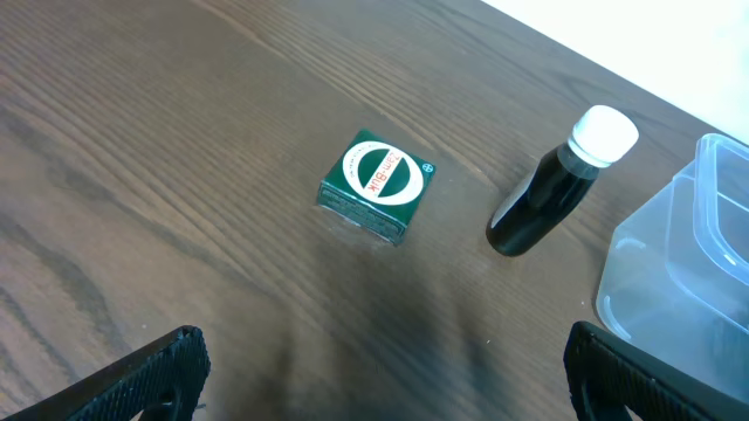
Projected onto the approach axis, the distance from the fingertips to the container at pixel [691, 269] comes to 4.0 inches.
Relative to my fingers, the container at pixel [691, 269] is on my right.
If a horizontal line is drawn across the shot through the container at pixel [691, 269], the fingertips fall below it.
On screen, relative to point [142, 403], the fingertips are higher.
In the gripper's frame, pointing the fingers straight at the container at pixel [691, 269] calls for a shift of 6.8 inches right and 1.9 inches down.
